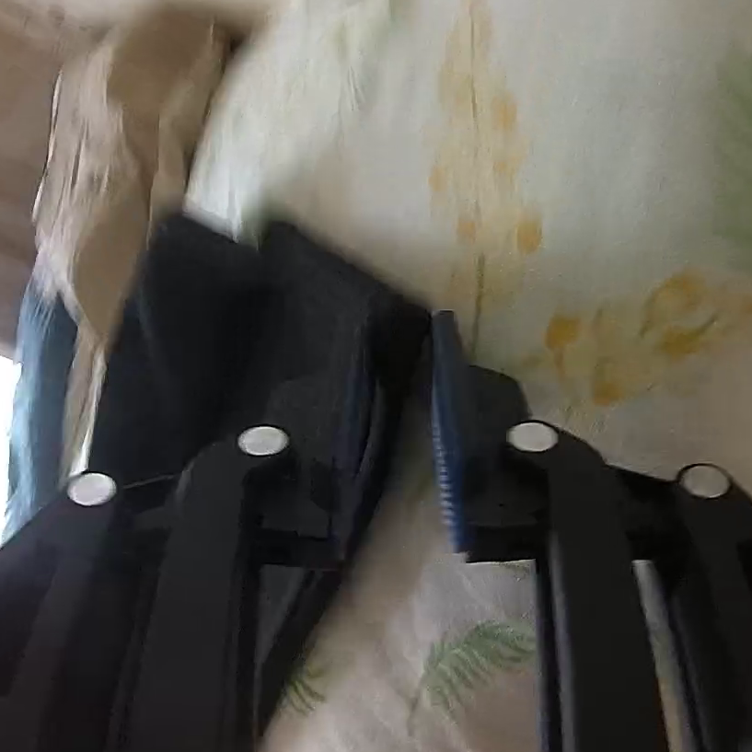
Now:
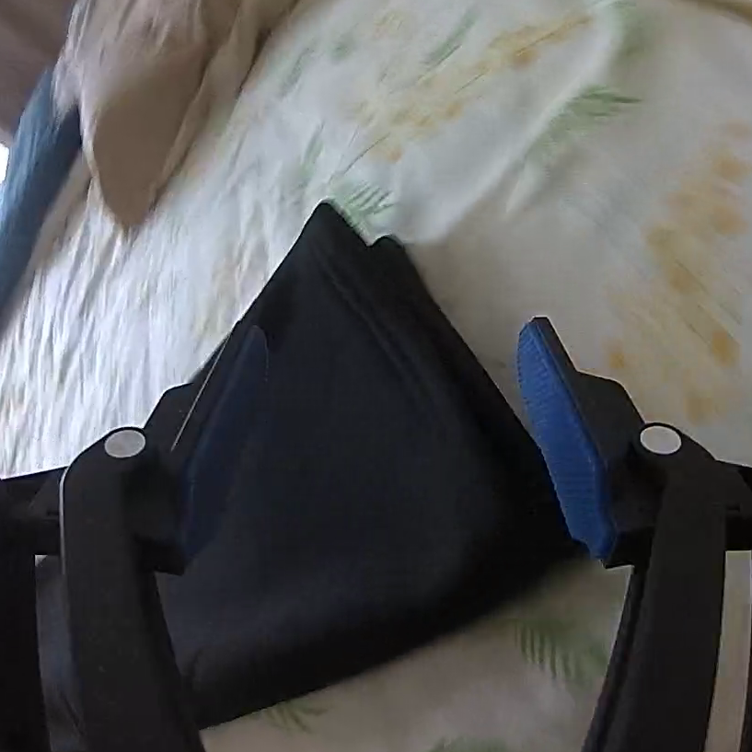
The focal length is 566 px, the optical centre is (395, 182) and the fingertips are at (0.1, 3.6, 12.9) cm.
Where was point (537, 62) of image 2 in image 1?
[348, 32]
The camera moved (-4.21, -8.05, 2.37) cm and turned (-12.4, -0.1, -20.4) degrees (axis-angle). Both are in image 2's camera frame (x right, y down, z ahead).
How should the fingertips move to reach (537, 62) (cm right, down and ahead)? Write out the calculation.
In image 1: (348, 32)
Lens distortion: small
Without the rotation = (348, 32) rotated by (12.4, 0.1, 20.4) degrees = (428, -115)
Shift in y = -115 - 62 = -177 px
Pixels from centre = -115 - 182 = -297 px
Depth = (focal length * move down - pixels from centre * move ahead) / shift = (566 * (-8.05) - (-297) * 2.37) / (-177) = (-4556.3 - (-703.89)) / (-177) = -3852.41 / (-177) = 21.8 cm
Right of the camera ≈ 5.7 cm
Down from the camera ≈ -4.8 cm
Offset = (right, down, depth) - fingertips = (5.7, -4.8, 21.8) - (0.1, 3.6, 12.9) = (5.6, -8.4, 8.9) cm
Would the fingertips close on that exact spot? no
